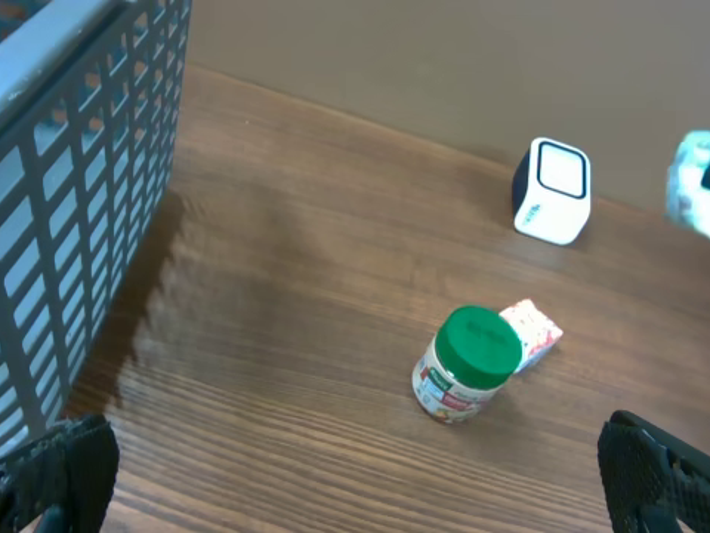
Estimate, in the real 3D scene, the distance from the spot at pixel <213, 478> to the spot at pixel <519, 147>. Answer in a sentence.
The direct distance between the spot at pixel <213, 478> and the spot at pixel <519, 147> works out to 0.635 m.
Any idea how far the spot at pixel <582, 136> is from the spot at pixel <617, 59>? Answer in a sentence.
The direct distance between the spot at pixel <582, 136> and the spot at pixel <617, 59> works out to 0.116 m.
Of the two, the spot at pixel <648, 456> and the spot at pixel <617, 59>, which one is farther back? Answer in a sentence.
Comparing how far the spot at pixel <648, 456> and the spot at pixel <617, 59> are from the camera, the farther is the spot at pixel <617, 59>.
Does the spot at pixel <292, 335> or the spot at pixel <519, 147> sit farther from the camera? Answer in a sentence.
Between the spot at pixel <292, 335> and the spot at pixel <519, 147>, the one lying at greater depth is the spot at pixel <519, 147>.
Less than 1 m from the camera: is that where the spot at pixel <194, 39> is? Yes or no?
yes
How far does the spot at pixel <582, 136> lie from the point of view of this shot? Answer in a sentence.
The spot at pixel <582, 136> sits 0.715 m from the camera.
